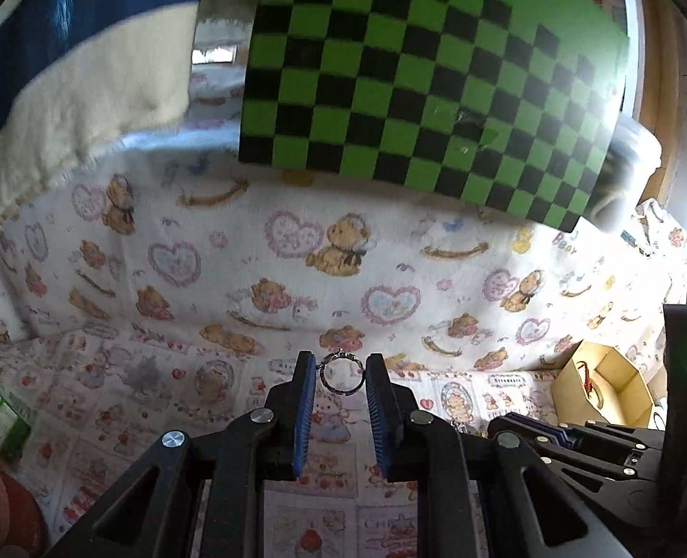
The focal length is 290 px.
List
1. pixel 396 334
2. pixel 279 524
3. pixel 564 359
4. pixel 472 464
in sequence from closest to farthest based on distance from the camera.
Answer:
pixel 472 464, pixel 279 524, pixel 396 334, pixel 564 359

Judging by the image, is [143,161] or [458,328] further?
[458,328]

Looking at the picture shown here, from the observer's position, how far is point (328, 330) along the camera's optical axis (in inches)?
7.31

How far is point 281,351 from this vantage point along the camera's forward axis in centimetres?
19.6

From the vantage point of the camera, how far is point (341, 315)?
17.8 cm

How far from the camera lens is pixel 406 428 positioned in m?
0.074

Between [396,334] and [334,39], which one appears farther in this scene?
[396,334]

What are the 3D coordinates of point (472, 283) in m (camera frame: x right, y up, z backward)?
(0.080, -0.003, -0.169)

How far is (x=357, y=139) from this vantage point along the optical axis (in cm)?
9.9

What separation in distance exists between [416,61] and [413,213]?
7.5cm

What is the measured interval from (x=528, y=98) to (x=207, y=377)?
23.5cm

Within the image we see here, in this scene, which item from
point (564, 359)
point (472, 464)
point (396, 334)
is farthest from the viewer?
point (564, 359)

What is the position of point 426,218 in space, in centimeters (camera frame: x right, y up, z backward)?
(4.2, 3.1, -14.2)

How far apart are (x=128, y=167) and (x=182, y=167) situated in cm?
3.6

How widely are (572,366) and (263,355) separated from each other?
0.860 ft

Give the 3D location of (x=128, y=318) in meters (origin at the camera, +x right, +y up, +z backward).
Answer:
(-0.161, -0.029, -0.174)

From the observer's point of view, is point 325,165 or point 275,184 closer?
point 325,165

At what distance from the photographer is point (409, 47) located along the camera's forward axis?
7.7 centimetres

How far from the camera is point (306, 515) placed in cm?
11.2

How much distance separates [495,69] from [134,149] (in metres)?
0.173

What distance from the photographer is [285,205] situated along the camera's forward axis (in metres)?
0.134

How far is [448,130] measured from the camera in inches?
3.81

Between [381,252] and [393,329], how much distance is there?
60 mm
